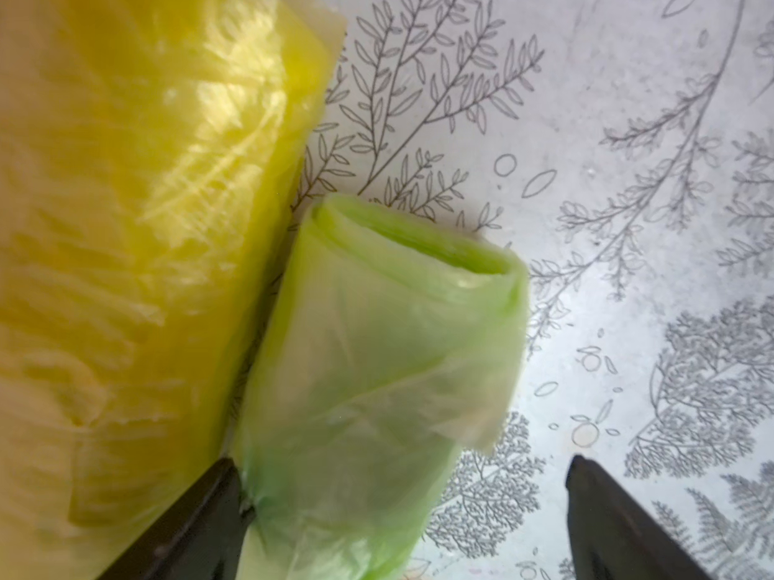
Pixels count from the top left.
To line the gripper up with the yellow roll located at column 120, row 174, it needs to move 5.2 centimetres left.
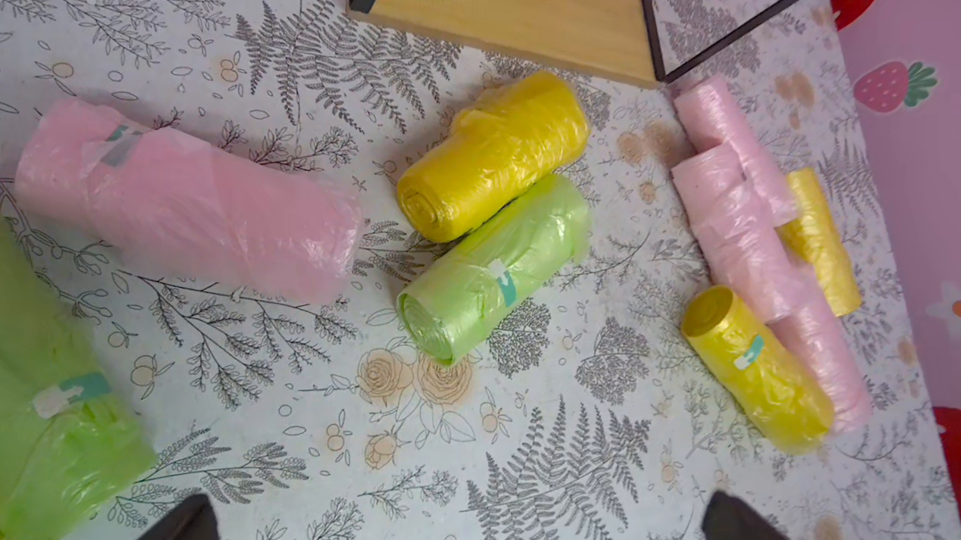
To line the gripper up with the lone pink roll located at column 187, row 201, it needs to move 12.3 centimetres left.
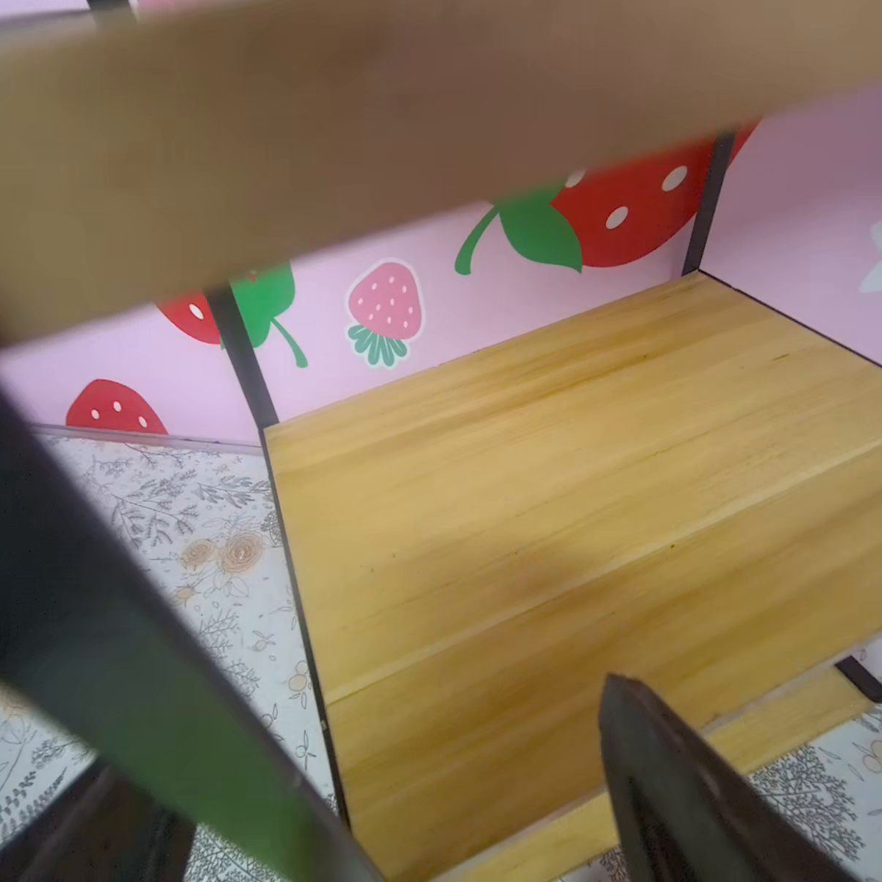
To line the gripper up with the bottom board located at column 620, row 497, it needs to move 9.2 centimetres right.
